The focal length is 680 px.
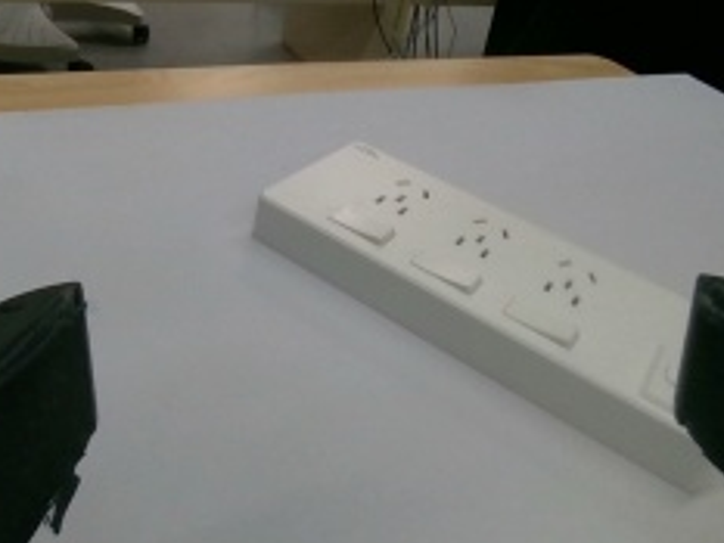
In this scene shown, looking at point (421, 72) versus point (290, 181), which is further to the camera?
point (421, 72)

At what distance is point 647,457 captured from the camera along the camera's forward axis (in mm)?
258

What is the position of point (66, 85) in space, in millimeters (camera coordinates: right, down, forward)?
(-204, -129, 451)

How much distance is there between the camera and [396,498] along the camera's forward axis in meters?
0.228

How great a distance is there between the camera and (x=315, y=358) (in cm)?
27.0

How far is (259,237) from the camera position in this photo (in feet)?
1.053

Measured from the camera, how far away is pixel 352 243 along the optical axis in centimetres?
29.5

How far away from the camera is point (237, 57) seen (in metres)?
2.099

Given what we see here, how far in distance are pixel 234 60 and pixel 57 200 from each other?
1.889 metres

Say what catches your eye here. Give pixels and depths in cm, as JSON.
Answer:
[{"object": "strip", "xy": [480, 283], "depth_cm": 28.8}]

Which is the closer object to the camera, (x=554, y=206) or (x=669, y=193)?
(x=554, y=206)

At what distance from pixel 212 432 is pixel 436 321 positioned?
0.343 feet

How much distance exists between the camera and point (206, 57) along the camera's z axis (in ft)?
6.730

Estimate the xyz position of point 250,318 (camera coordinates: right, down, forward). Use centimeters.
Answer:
(-4.7, 1.9, 28.0)

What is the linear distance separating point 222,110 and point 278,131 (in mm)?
40

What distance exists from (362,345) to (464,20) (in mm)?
1753

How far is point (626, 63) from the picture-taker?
4.421 feet

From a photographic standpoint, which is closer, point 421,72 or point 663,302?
point 663,302
